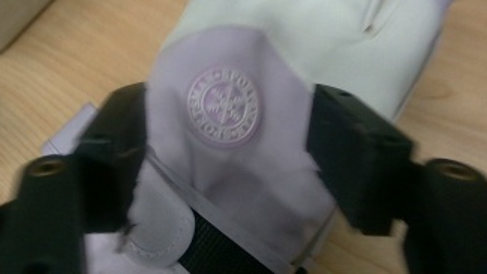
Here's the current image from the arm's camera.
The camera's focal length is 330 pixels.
The round embroidered snowflake badge sits 0.12 metres from the camera.
